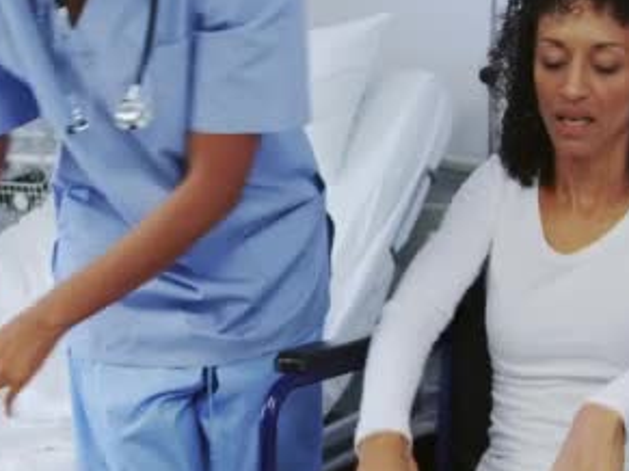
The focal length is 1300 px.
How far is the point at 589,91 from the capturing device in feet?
4.43

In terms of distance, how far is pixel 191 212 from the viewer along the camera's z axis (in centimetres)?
114

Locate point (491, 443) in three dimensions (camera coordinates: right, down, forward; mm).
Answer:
(201, 237, 1470)

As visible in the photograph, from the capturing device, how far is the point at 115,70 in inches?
48.5

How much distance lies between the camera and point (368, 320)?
2.14 m

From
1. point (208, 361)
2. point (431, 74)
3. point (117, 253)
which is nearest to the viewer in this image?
point (117, 253)

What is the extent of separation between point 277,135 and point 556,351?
38 cm

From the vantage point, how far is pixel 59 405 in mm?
1884

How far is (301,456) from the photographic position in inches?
57.8

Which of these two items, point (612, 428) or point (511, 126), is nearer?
point (612, 428)

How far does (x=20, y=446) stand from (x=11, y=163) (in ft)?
2.95

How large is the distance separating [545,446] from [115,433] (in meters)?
0.46

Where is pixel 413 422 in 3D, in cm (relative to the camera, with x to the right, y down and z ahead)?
(14, 26, 179)

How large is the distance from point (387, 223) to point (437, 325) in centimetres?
76

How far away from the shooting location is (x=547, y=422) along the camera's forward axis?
54.9 inches

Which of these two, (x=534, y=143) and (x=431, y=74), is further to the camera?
(x=431, y=74)

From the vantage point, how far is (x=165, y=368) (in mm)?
1348

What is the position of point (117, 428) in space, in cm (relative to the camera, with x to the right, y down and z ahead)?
(-20, 20, 134)

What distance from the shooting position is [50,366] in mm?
1992

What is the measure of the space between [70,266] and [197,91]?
28 cm

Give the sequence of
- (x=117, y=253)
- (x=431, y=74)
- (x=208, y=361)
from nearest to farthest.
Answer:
(x=117, y=253), (x=208, y=361), (x=431, y=74)

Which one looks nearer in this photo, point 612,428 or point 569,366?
point 612,428

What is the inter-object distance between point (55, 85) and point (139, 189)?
127 mm
